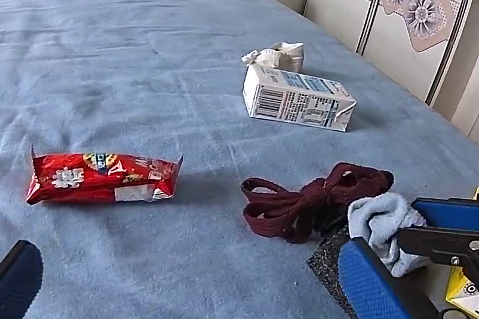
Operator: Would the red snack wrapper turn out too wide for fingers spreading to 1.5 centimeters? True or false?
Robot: True
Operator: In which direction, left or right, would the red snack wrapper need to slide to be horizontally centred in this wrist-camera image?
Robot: right
